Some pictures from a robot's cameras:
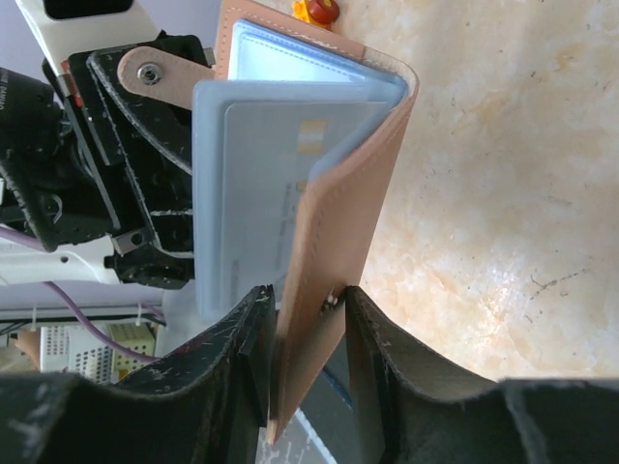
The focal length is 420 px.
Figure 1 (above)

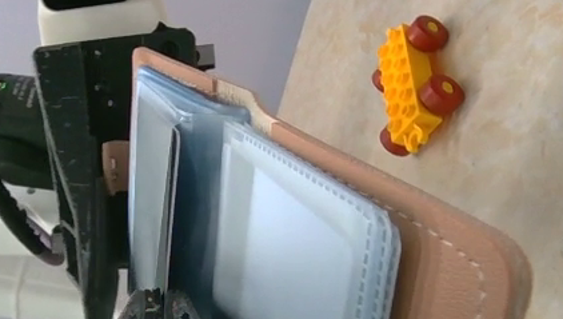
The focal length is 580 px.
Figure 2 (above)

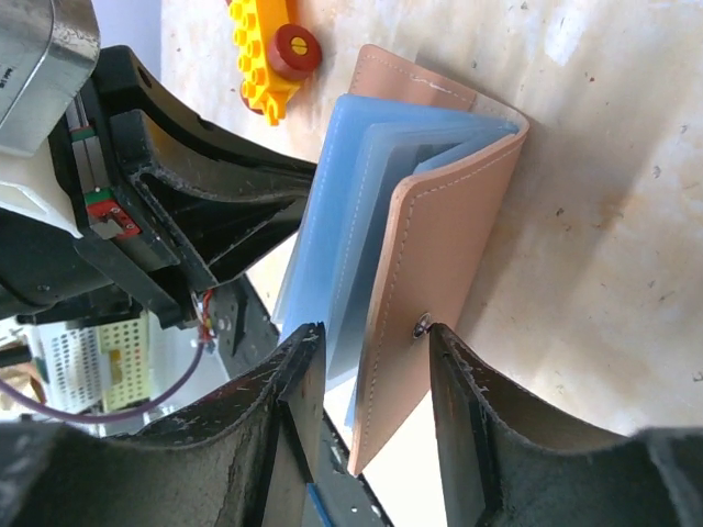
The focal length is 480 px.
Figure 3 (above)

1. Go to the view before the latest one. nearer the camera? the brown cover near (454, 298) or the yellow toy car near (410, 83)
The brown cover.
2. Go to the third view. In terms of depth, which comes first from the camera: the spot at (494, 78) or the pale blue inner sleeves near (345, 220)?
The pale blue inner sleeves near (345, 220).
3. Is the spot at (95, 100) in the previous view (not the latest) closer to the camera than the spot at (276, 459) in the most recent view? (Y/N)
N.
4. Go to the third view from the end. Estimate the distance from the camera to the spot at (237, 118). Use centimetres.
11.1 centimeters.
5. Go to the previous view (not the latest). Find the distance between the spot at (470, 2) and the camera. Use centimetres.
45.1 centimeters.
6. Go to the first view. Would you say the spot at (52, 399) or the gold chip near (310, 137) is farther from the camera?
The gold chip near (310, 137).
